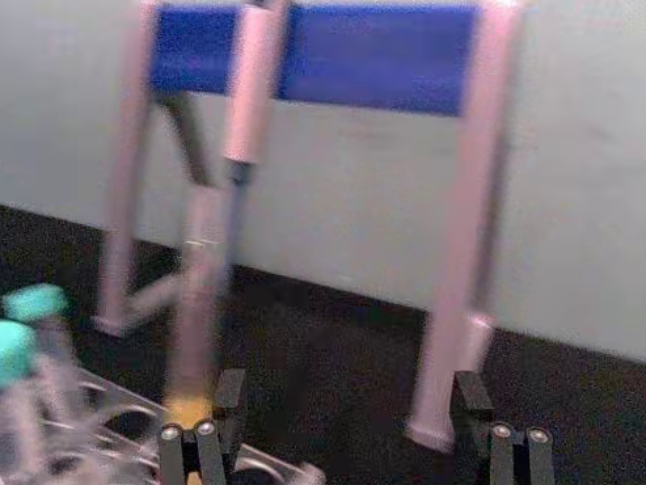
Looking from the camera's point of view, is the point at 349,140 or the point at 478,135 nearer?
the point at 478,135

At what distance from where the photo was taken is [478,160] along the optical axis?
30.1 centimetres

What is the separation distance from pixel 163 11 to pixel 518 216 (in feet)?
1.101

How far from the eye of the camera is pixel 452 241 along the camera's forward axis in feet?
1.029

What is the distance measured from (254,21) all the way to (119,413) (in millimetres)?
275

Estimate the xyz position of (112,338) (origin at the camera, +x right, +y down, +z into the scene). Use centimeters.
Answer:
(-17.7, 8.1, 43.7)

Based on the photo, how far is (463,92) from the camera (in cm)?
30.4

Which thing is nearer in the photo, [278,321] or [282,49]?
[282,49]

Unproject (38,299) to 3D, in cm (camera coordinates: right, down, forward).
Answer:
(-13.5, 2.7, 24.5)

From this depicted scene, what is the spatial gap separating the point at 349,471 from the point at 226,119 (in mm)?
369

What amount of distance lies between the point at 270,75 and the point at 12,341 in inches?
8.79

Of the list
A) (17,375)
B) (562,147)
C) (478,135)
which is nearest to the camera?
(17,375)

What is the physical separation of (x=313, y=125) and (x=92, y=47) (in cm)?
29.6

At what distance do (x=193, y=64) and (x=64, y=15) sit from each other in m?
0.307

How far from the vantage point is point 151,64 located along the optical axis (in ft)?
1.333

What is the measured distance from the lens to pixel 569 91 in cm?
38.8

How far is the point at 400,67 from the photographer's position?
12.65 inches

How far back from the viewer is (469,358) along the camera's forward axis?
0.401 metres

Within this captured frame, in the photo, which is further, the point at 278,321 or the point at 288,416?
the point at 278,321

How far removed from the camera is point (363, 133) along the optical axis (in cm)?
47.3

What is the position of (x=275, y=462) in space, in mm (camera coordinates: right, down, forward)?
(-20, 93, 222)

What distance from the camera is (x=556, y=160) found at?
40.8 centimetres

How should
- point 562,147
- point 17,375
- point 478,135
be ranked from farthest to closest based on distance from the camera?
point 562,147 > point 478,135 > point 17,375
